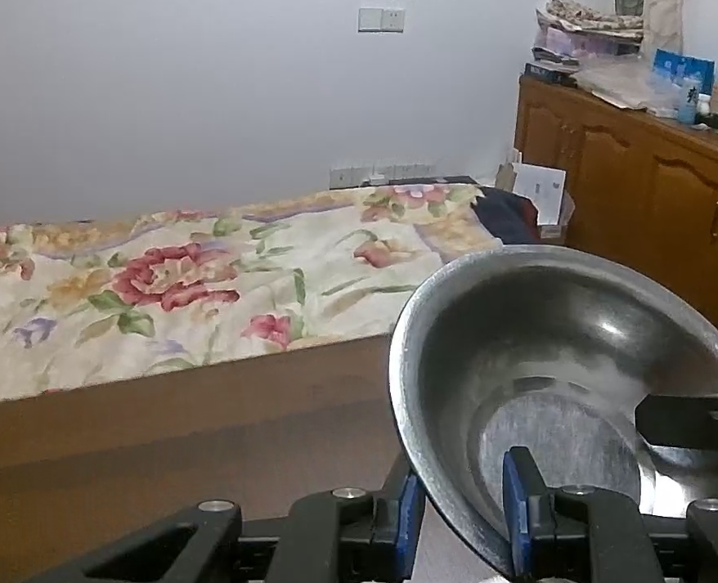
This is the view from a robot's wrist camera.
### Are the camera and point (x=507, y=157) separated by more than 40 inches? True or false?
True.

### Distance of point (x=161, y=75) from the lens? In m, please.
1.802

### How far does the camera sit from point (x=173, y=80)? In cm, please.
182.3

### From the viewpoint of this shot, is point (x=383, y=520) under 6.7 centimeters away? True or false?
False.

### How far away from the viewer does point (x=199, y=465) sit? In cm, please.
34.7

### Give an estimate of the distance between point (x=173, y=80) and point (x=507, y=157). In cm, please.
124.9

